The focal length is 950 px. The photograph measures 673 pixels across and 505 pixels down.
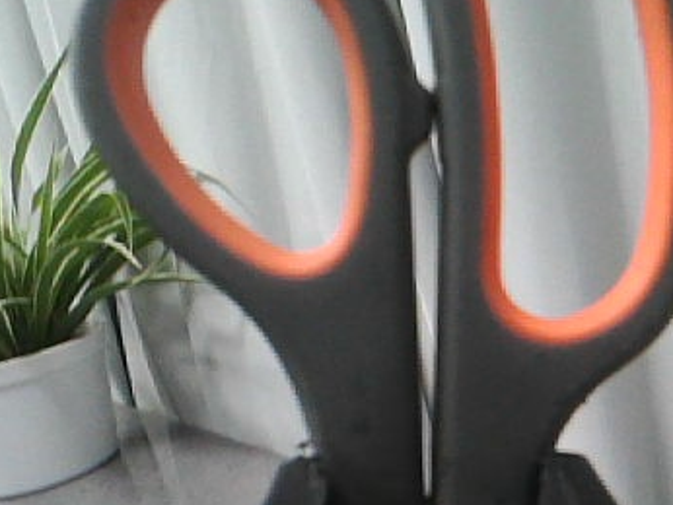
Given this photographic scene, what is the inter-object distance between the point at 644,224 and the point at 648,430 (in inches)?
17.80

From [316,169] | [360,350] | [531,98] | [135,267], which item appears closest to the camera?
[360,350]

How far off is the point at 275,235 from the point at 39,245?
275 mm

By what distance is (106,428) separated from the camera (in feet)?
3.212

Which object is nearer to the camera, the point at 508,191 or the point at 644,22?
the point at 644,22

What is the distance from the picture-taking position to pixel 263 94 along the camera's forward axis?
0.760m

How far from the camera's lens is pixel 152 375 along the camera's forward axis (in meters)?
1.083

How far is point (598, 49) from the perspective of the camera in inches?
19.78

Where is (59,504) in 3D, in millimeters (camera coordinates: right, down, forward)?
(-247, 227, 887)

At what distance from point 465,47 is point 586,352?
0.130ft

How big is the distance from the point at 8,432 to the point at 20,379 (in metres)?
0.053

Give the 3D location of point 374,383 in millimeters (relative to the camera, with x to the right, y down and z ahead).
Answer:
(4, 15, 107)

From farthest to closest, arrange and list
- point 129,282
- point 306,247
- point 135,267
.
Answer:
point 135,267 → point 129,282 → point 306,247

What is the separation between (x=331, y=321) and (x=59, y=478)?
89.7 cm

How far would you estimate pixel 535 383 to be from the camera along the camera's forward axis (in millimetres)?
109

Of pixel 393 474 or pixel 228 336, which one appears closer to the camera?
pixel 393 474

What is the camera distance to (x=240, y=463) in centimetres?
88.2

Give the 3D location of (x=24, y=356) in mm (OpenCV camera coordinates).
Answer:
(-284, 96, 912)

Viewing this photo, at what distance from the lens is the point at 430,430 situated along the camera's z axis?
0.404 feet

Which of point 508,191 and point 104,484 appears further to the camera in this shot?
point 104,484

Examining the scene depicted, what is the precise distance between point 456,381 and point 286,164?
2.137 ft

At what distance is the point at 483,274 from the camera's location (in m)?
0.109

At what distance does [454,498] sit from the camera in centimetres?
10.8
